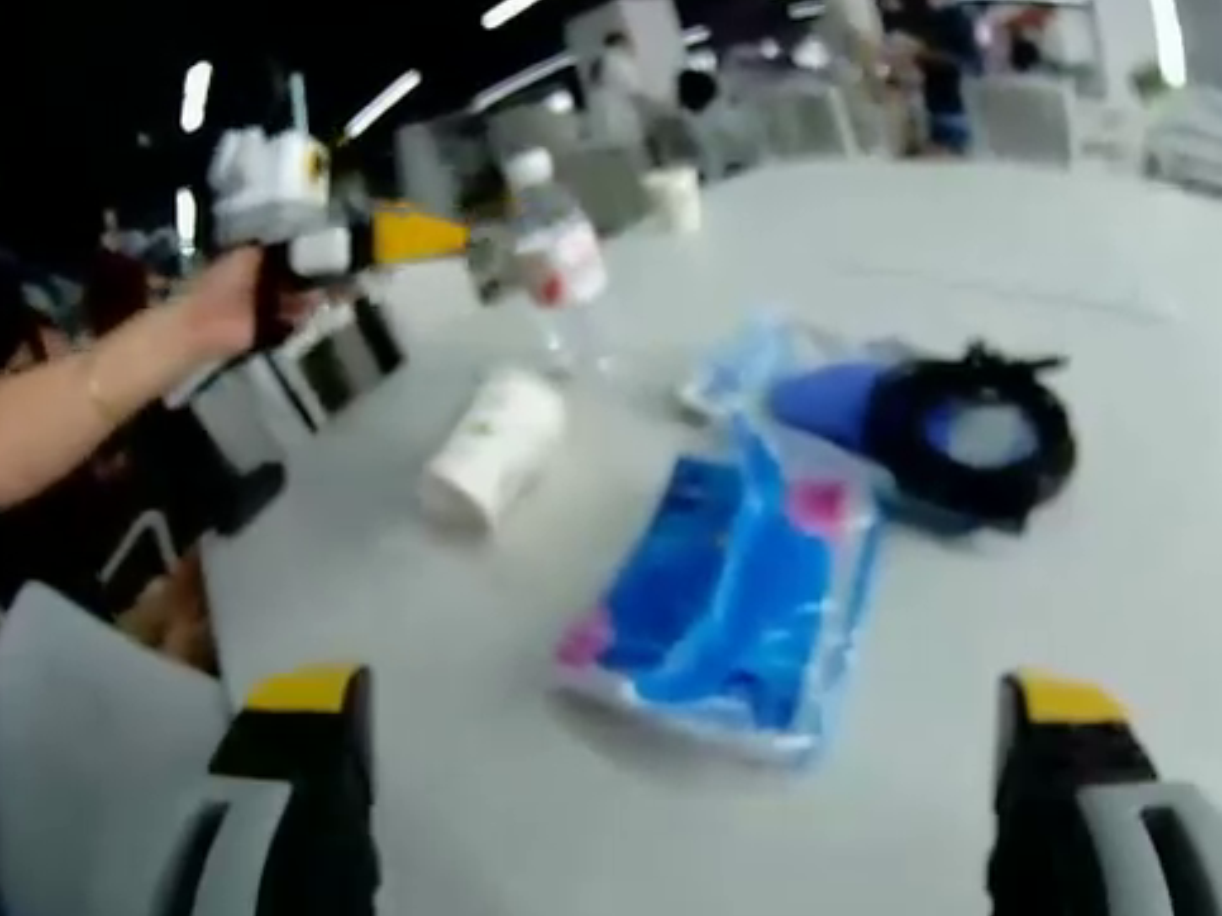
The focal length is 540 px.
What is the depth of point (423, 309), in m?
1.77
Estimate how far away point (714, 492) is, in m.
0.25
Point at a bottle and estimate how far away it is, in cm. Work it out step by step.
Position in the image: (560, 266)
Endpoints: (518, 272), (600, 253)
Apparent span = √((600 - 518)² + (272 - 253)²) = 84 px
Actual span ≈ 6.2 cm
Depth = focal length × actual span / apparent span = 540 × 6.2 / 84 = 39.9 cm
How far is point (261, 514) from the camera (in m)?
0.40
